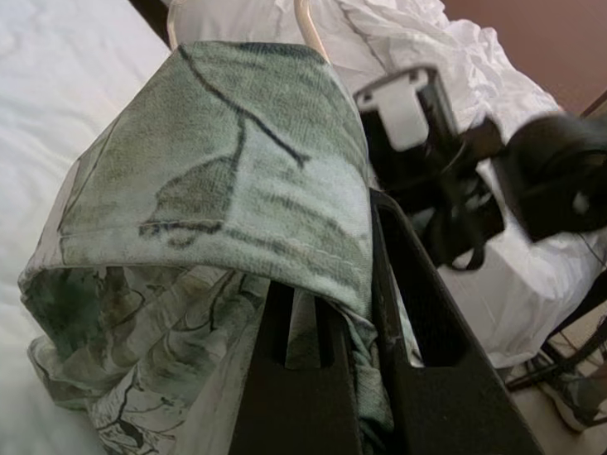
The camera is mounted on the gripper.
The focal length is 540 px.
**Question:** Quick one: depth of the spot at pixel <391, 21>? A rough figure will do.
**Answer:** 123 cm

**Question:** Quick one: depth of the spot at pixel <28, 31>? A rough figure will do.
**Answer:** 66 cm

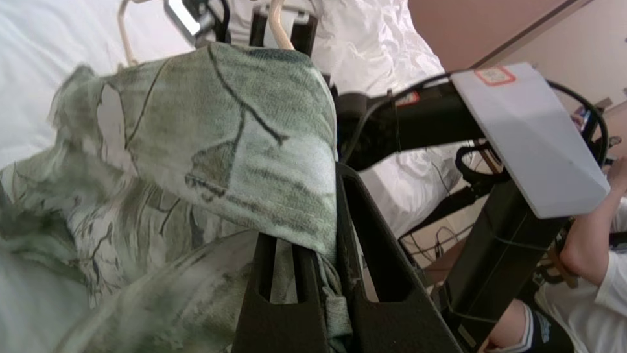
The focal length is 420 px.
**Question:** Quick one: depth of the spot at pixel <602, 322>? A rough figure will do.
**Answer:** 128 cm

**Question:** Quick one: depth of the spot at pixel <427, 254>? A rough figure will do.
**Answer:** 217 cm

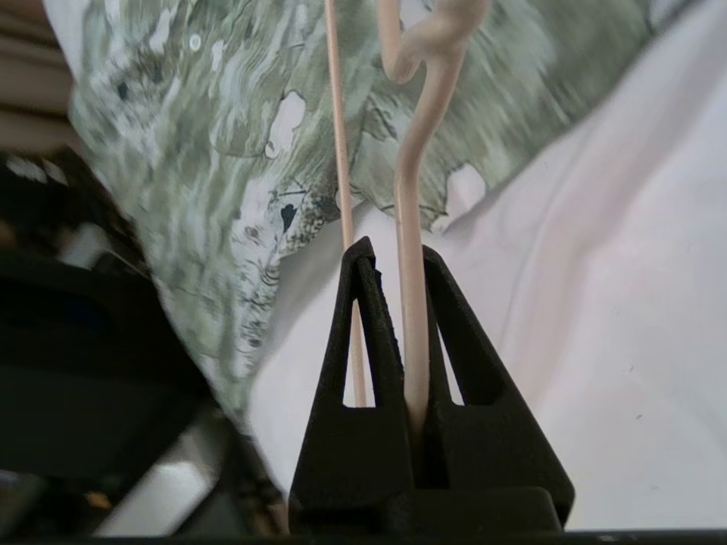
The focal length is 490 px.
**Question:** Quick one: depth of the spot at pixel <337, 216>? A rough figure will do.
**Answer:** 25 cm

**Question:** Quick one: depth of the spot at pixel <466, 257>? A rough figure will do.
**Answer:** 20 cm

